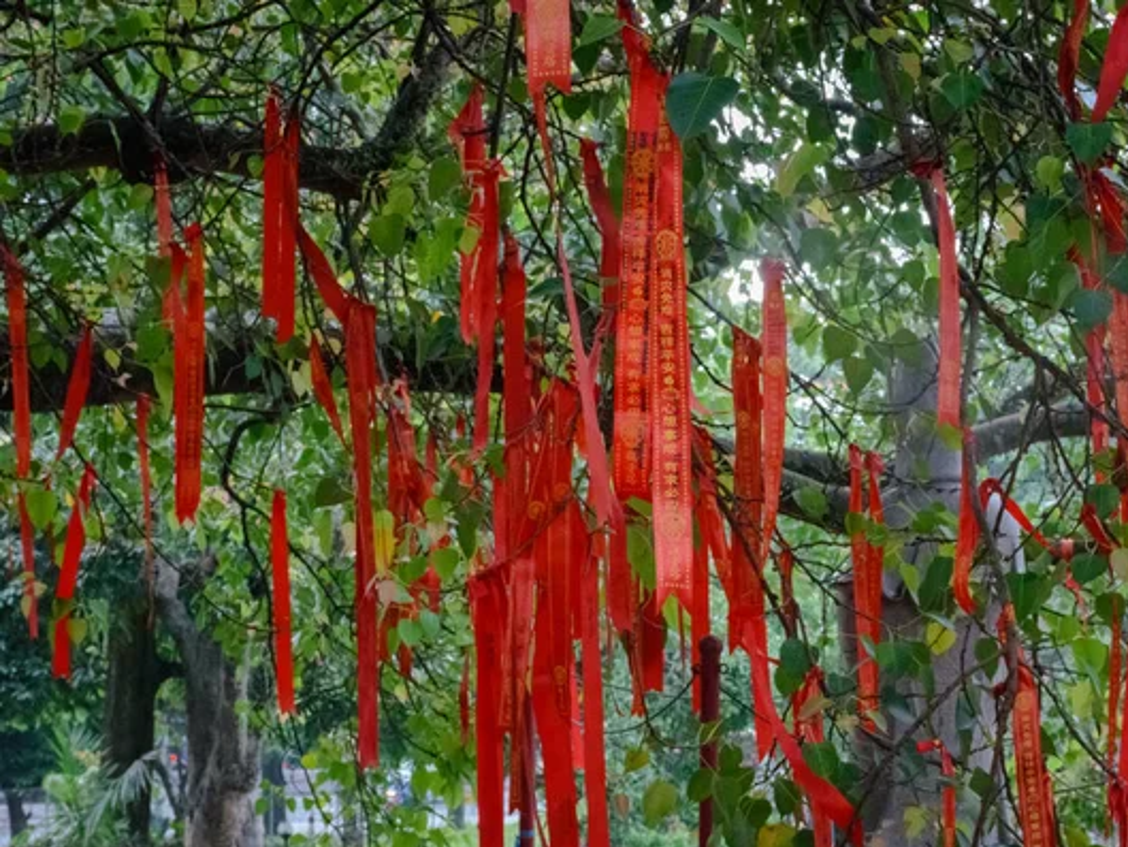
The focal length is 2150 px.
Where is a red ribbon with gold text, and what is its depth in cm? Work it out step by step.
Location: (282, 602)
Edges: (278, 489), (286, 713)
Apparent size = sqrt((286 - 278)^2 + (713 - 489)^2) = 224 px
Physical size ≈ 36.4 cm
Distance from the camera = focal length * physical size / apparent size = 2150 * 36.4 / 224 = 349.4 cm
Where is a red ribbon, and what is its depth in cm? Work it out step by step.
Location: (670, 385)
Edges: (666, 124), (687, 606)
Apparent size = sqrt((687 - 666)^2 + (606 - 124)^2) = 482 px
Physical size ≈ 48.1 cm
Distance from the camera = focal length * physical size / apparent size = 2150 * 48.1 / 482 = 214.6 cm
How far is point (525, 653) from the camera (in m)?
2.54
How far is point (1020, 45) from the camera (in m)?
2.95
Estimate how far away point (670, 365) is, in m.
2.15
